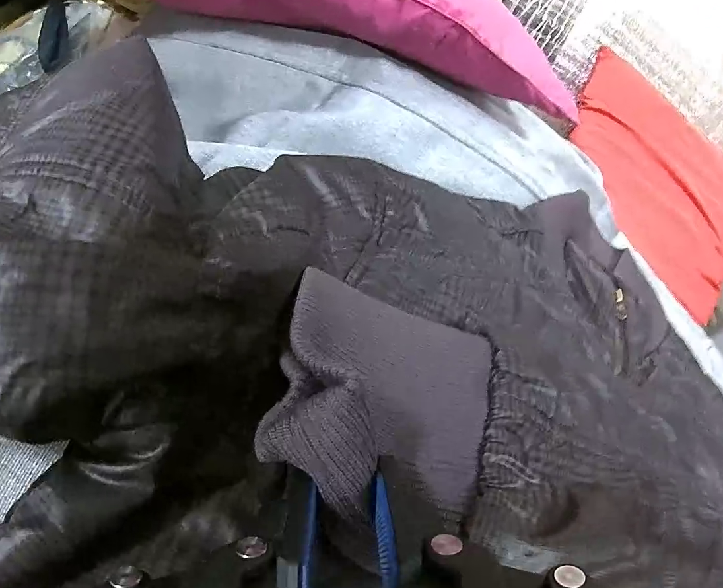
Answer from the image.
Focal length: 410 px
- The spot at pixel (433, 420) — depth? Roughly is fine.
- ~5 in
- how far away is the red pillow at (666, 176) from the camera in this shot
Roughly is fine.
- ~20 in
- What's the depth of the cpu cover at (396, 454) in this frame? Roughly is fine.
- The camera can't see the cpu cover from here.
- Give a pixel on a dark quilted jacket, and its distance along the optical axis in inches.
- (574, 387), 7 in
